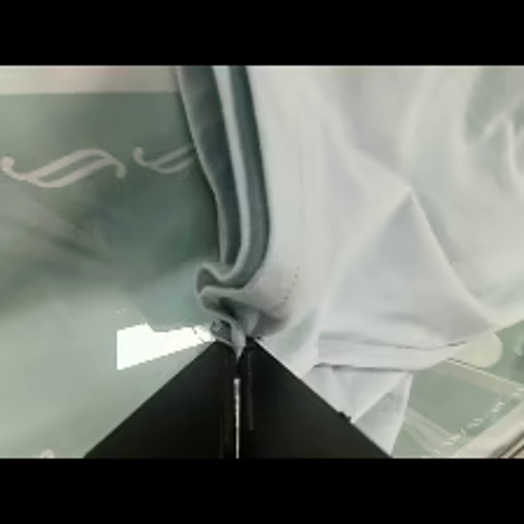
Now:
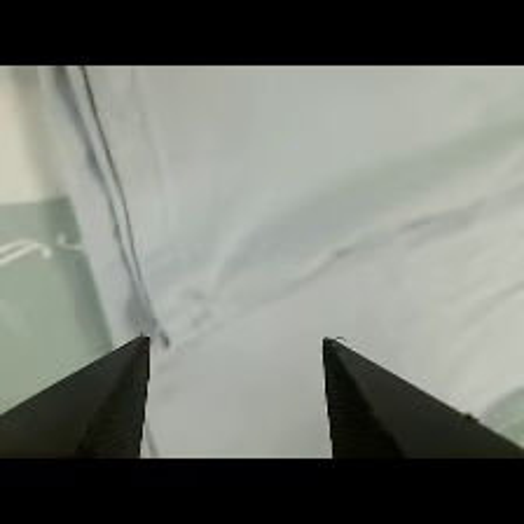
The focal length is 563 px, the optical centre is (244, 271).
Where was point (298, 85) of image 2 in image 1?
out of view
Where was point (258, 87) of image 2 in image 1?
out of view
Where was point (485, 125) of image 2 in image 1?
out of view
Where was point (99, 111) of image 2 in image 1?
out of view
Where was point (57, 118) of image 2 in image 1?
out of view
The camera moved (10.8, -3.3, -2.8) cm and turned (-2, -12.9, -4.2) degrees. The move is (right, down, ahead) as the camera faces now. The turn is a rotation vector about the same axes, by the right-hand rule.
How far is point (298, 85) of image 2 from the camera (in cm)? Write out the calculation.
In image 1: out of view, so can't triangulate
Depth ≈ 21.8 cm
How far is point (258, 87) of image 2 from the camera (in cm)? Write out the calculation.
In image 1: out of view, so can't triangulate
Depth ≈ 21.1 cm
